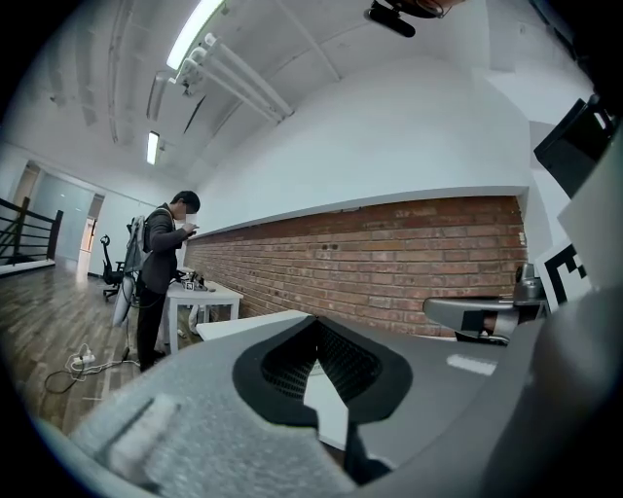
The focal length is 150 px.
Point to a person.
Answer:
(160, 282)

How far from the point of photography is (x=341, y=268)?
0.812 metres

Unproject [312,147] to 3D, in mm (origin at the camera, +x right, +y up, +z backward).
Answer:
(-5, 744, -971)

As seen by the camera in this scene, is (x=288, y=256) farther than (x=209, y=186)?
No

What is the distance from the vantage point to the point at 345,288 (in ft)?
2.534

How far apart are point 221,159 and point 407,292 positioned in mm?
3562

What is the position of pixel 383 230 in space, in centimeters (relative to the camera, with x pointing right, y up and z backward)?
(36.5, 8.9, -72.8)

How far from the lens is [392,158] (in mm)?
627

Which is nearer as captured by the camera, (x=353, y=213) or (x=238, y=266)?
(x=353, y=213)

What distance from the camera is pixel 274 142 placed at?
133.6cm

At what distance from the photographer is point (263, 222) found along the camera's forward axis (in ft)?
3.936

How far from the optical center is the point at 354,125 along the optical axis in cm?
80.1

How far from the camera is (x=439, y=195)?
0.527 m

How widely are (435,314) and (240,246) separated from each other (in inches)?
62.99

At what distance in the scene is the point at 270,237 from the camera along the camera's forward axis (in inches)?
47.57

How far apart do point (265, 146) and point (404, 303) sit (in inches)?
75.01

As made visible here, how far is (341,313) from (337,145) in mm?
1035

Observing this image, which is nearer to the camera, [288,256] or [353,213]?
[353,213]
